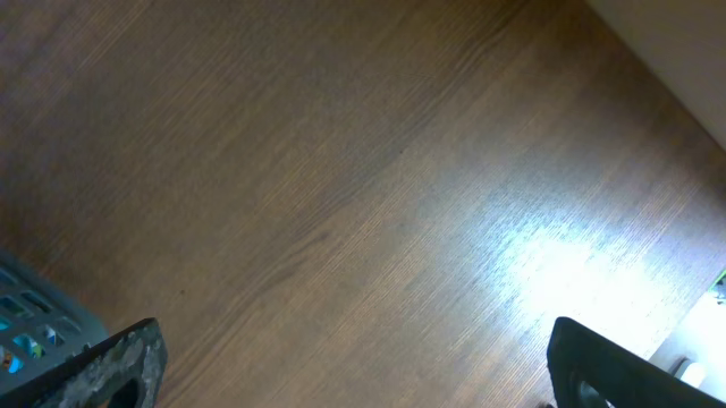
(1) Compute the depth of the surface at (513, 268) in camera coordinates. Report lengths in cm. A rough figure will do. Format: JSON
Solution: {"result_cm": 40}
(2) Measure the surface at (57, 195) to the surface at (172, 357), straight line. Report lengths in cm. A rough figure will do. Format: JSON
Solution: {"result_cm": 35}
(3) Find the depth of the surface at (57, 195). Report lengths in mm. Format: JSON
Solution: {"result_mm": 346}
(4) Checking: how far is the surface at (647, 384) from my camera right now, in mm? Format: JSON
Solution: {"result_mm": 63}
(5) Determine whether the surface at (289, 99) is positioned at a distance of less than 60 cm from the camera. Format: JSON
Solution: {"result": true}
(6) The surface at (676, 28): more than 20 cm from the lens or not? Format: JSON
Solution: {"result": true}
